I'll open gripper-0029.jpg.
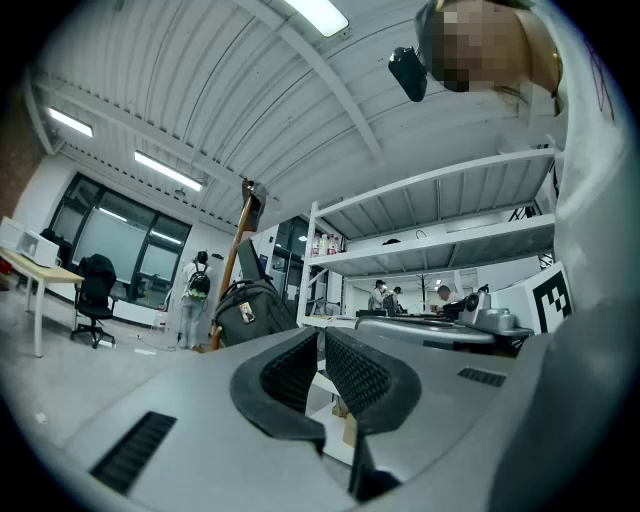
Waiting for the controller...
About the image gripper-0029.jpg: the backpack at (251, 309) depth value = 0.50 m.
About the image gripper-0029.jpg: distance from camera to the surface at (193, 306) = 2.09 m.
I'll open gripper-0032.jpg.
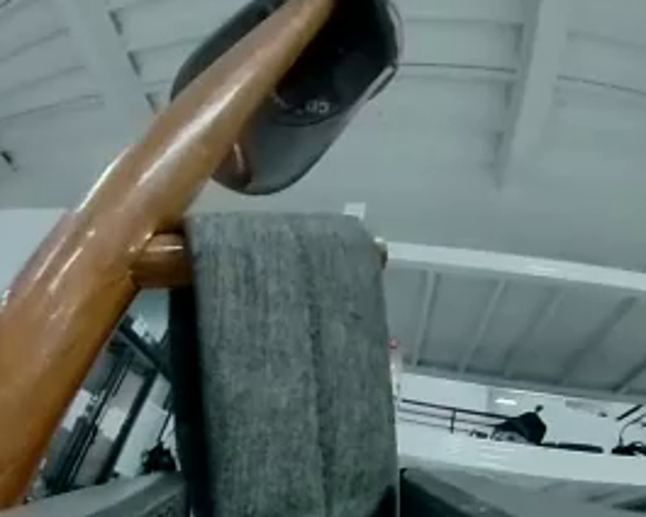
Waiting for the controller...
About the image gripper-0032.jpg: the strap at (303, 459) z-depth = 0.08 m.
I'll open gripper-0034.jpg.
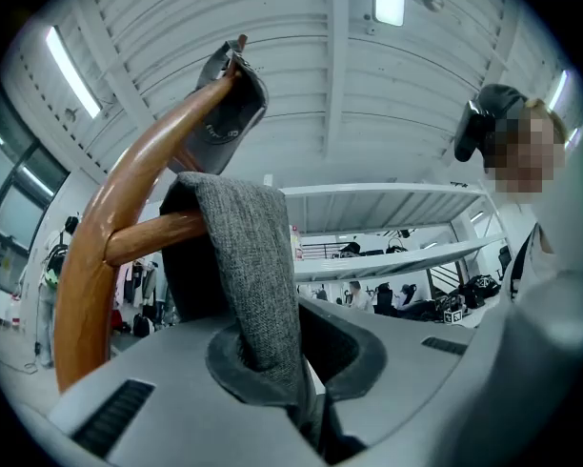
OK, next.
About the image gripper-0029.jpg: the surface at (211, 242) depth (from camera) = 3.30 m.
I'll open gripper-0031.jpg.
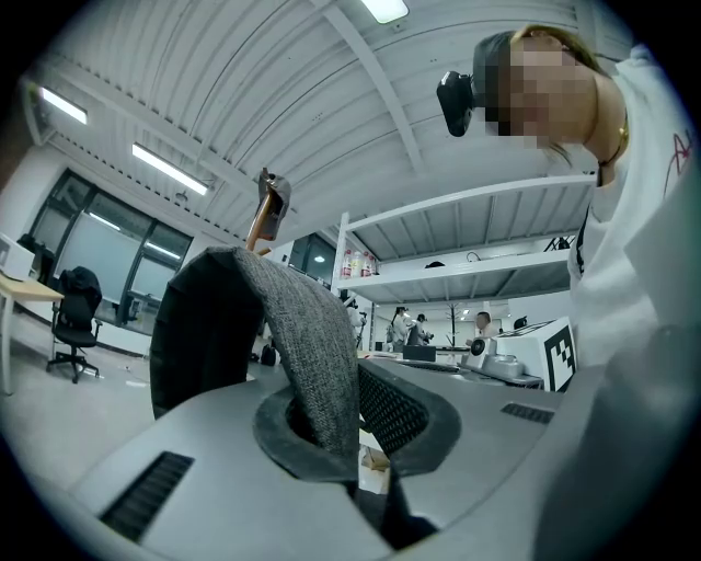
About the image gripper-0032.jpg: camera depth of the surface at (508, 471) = 0.51 m.
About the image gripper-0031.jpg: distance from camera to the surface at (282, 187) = 0.56 m.
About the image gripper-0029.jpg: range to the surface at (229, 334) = 0.47 m.
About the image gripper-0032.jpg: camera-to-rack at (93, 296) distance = 0.09 m.
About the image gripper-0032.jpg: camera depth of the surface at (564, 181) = 1.64 m.
